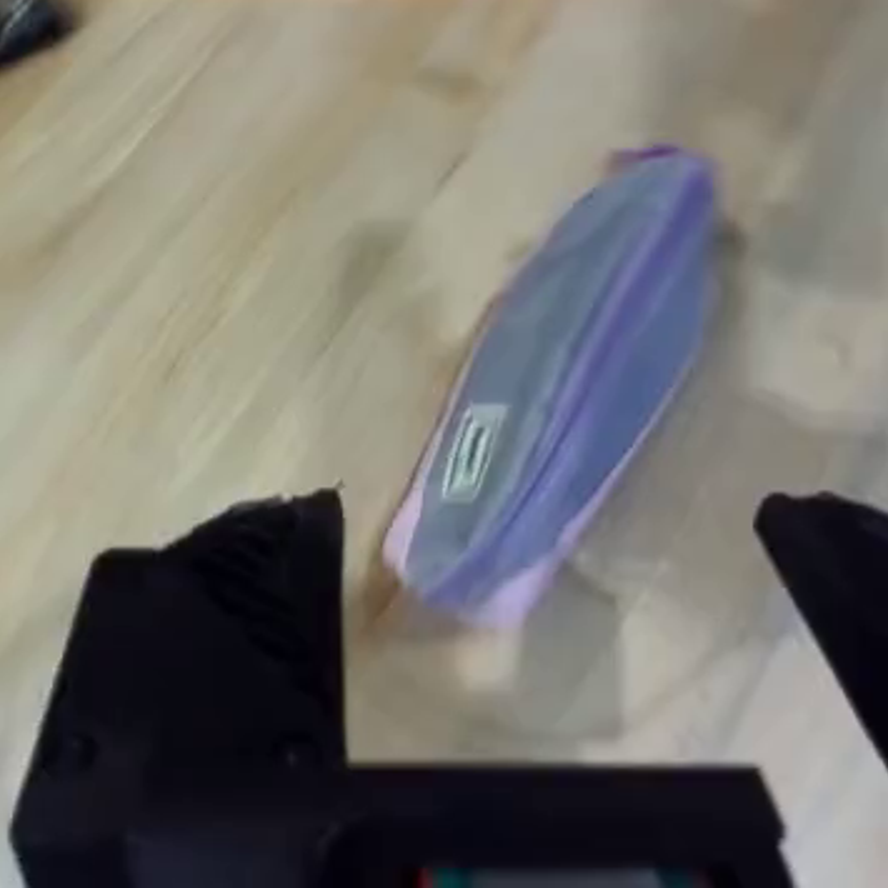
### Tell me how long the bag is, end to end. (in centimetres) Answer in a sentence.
I make the bag about 20.9 centimetres.

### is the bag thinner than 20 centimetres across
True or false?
true

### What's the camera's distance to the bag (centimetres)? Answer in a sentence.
The bag sits about 34.9 centimetres away.

